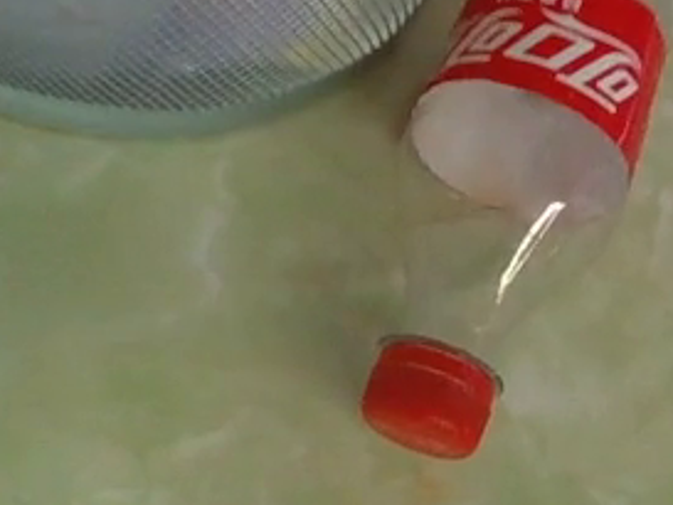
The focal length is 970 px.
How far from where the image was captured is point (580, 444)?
0.271 meters

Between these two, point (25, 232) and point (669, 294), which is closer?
point (25, 232)

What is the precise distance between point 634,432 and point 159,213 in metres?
0.148

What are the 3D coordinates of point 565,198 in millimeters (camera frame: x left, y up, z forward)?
(-60, 14, 249)

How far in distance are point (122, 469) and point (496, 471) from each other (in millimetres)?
98

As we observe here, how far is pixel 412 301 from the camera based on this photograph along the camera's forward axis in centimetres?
26.3

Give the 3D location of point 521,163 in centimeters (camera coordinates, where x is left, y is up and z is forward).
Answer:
(-4.9, 2.4, 25.3)

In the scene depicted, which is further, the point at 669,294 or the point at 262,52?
the point at 669,294

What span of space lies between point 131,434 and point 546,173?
0.123 metres

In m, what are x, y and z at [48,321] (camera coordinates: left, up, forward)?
(0.072, -0.017, 0.248)

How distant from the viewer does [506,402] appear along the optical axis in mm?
270

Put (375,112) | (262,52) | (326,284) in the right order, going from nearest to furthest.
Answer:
(262,52) → (326,284) → (375,112)

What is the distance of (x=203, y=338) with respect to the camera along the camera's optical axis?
0.839 ft

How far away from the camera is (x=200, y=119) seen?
0.881 feet

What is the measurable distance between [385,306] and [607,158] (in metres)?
0.073

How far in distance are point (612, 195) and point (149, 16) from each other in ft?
0.418

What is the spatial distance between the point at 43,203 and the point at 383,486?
11.6 centimetres

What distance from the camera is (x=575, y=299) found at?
11.33 inches

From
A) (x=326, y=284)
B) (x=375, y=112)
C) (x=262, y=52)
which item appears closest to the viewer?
(x=262, y=52)

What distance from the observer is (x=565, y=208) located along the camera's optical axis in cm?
25.0

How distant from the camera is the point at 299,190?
27.9 centimetres

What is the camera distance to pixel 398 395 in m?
0.227

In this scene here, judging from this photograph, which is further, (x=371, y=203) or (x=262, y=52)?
(x=371, y=203)
